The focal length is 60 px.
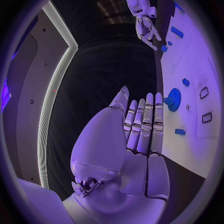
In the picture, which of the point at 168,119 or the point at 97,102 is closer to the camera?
the point at 168,119

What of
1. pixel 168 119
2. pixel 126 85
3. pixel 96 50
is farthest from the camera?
pixel 96 50

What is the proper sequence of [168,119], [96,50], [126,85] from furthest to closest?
1. [96,50]
2. [126,85]
3. [168,119]

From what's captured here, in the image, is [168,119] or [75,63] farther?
[75,63]

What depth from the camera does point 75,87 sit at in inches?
28.83

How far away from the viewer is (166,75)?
21.2 cm

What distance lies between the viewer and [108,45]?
76.1 cm

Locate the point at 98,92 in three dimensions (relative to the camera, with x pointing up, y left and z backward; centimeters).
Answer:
(16.6, 14.7, -64.8)

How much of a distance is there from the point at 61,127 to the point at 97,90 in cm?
63.4

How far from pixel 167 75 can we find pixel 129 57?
604 mm

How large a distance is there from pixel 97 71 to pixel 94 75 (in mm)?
60

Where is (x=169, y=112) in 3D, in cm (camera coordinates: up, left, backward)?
(0.1, -20.4, -17.8)

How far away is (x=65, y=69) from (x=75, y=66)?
0.262 m

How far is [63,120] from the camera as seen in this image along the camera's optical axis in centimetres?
69.2

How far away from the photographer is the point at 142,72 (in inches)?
23.22

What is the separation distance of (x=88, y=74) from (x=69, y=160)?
881mm

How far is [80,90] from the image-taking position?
0.704m

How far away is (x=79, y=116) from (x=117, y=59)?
2.259 feet

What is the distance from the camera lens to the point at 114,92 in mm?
614

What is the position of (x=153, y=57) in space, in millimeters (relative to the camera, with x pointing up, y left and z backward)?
(569, -516, -617)

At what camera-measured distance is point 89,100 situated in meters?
0.656

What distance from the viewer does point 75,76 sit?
2.532ft

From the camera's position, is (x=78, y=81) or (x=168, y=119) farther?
(x=78, y=81)
